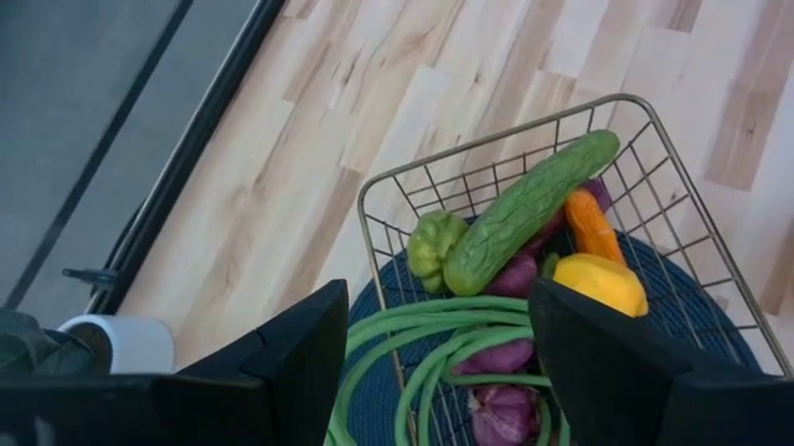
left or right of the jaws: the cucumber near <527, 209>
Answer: right
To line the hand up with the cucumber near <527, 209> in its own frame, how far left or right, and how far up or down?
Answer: right by 79 mm and down by 30 mm
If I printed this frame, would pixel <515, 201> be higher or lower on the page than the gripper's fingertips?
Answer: higher
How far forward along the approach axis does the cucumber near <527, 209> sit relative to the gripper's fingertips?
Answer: ~175 mm
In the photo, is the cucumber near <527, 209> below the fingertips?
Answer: no
